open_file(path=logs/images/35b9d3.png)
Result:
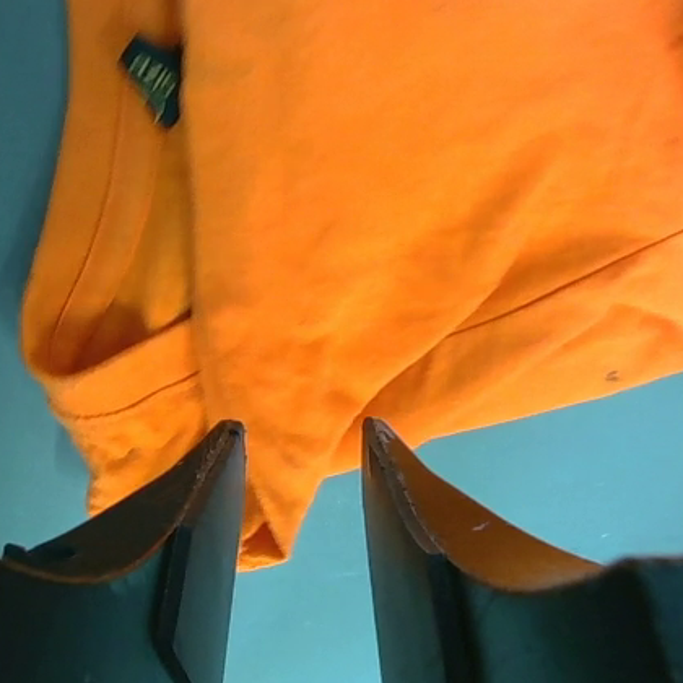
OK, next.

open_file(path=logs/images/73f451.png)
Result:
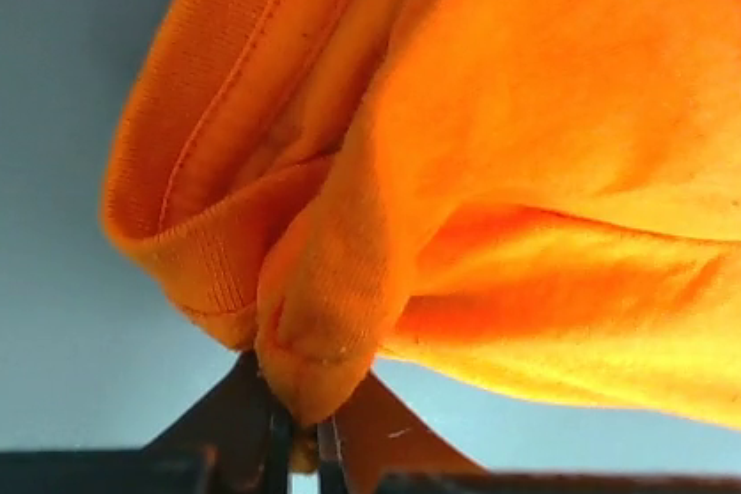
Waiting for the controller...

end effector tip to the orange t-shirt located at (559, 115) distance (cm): 6.9
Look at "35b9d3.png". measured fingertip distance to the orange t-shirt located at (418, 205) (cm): 7.4
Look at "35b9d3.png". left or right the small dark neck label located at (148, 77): left
